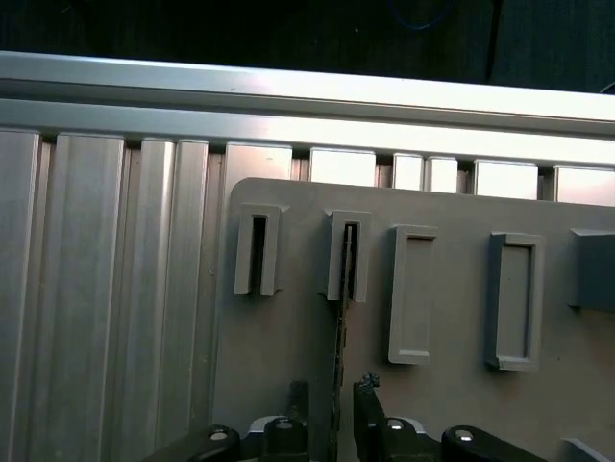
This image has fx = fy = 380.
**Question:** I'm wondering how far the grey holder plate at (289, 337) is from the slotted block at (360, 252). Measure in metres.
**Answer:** ~0.052 m

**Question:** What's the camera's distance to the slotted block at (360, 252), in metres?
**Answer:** ~0.152 m

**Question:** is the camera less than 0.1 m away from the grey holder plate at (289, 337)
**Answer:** No

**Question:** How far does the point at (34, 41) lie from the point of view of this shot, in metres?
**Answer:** ~1.007 m

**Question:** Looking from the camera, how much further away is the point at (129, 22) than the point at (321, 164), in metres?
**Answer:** ~0.828 m

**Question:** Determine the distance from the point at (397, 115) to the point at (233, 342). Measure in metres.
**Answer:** ~0.129 m

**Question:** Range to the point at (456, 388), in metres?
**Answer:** ~0.172 m

